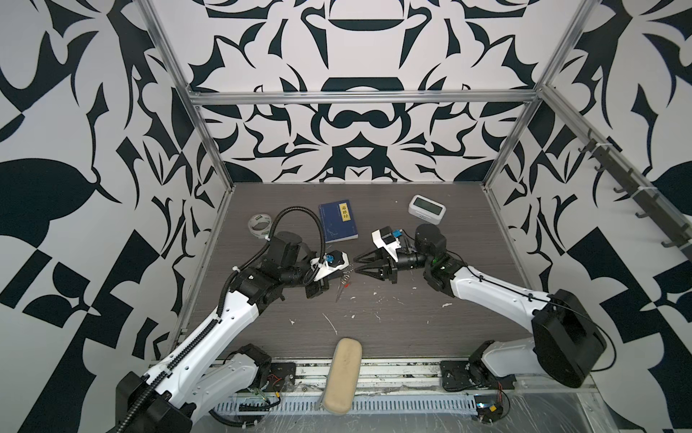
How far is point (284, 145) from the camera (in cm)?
112.2
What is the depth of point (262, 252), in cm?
58.7
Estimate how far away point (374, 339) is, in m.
0.82
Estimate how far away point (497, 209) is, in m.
1.21
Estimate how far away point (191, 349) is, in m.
0.43
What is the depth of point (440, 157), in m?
1.18
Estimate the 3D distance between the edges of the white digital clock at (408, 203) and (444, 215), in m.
0.15
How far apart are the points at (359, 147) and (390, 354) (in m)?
0.76
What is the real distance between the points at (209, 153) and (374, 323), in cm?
89.6
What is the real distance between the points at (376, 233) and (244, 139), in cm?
74.0
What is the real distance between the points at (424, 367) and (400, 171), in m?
0.78
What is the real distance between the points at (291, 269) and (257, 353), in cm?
24.5
